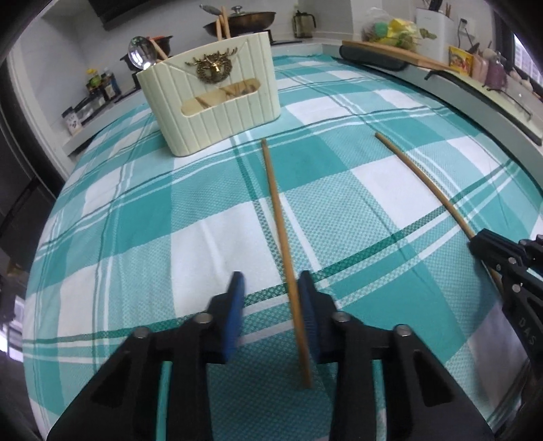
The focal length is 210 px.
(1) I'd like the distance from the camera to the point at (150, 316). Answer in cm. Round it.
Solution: ~12 cm
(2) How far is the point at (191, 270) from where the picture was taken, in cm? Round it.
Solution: ~14 cm
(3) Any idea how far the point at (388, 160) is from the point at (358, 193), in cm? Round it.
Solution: ~6 cm
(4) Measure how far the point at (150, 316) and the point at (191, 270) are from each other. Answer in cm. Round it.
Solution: ~5 cm
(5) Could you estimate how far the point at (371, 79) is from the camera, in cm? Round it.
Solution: ~35 cm
